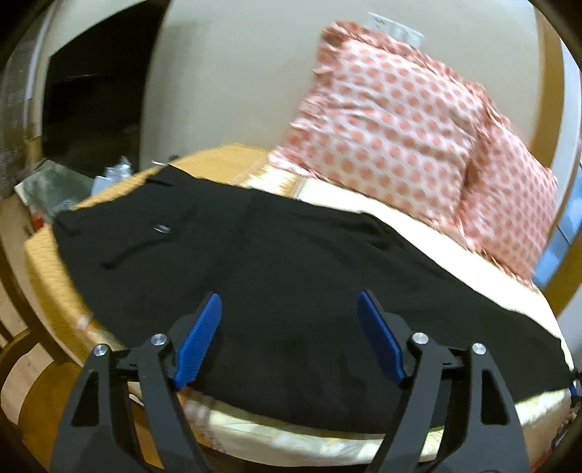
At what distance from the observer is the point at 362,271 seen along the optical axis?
8.39 inches

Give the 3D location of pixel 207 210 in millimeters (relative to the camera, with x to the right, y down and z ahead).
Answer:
(-83, -28, 212)

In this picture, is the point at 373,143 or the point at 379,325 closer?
the point at 379,325

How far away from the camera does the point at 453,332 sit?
16.6 centimetres

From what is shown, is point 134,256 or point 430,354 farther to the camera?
point 134,256

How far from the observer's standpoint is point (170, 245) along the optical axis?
0.16 m

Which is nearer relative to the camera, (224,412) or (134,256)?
(224,412)

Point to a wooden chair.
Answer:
(51, 400)

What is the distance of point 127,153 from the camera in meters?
0.53

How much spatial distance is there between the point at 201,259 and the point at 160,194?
0.12 metres

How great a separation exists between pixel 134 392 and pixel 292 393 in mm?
92

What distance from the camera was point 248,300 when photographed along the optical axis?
0.493 ft

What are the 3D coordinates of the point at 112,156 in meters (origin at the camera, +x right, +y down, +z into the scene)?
(-0.597, -0.271, 0.536)

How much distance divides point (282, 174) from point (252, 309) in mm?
345

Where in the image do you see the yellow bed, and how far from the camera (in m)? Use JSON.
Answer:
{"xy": [472, 258], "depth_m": 0.389}

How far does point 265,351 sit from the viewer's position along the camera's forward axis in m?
0.12

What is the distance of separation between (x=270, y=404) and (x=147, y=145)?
0.92 meters

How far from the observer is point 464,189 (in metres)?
0.50

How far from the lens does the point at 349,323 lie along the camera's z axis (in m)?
0.16
